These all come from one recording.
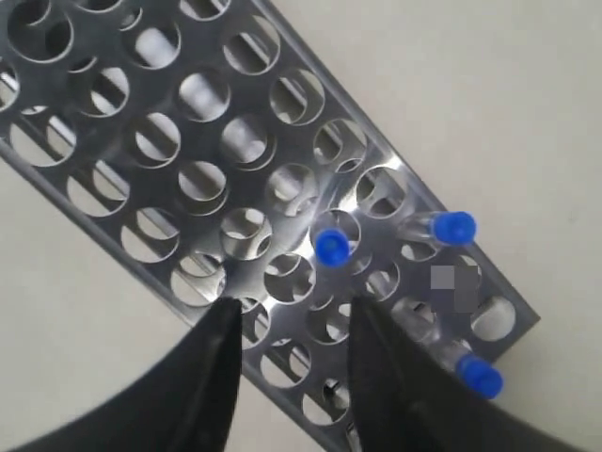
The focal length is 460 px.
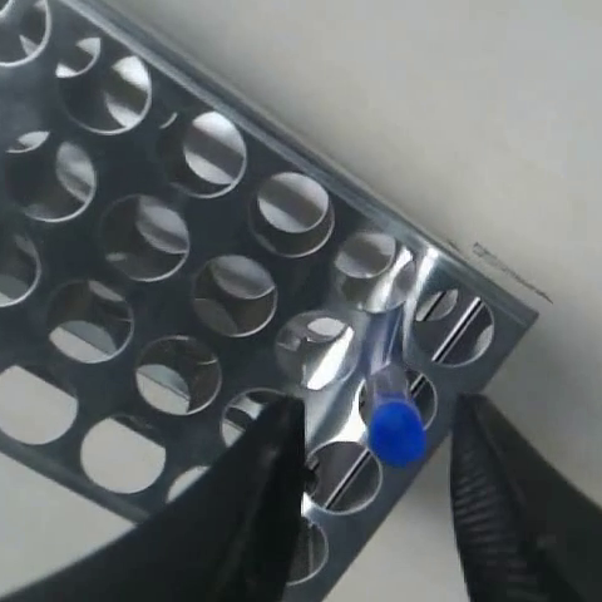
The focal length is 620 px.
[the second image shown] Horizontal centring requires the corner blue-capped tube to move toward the left.
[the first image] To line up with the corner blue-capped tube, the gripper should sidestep right.
